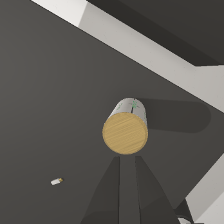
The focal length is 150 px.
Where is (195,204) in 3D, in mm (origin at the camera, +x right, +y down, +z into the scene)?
(634, 704, 1067)

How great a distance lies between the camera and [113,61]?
31.0cm

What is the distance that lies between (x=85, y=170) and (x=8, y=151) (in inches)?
7.75

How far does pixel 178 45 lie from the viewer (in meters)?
0.653

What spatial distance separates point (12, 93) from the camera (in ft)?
1.211

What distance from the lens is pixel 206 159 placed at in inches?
12.90

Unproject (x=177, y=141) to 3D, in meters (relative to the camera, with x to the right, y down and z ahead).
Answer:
(0.148, 0.067, 0.329)

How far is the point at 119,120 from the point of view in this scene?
0.211 meters

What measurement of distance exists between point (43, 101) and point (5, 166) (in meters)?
0.218

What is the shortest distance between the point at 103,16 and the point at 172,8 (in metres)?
0.577

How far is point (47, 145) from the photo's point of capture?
0.391 m

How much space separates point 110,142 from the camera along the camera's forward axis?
223mm

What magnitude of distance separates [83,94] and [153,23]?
0.433 meters

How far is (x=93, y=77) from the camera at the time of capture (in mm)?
326

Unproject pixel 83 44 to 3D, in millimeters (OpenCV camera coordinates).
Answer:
(-54, -132, 313)

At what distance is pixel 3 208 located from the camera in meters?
0.475
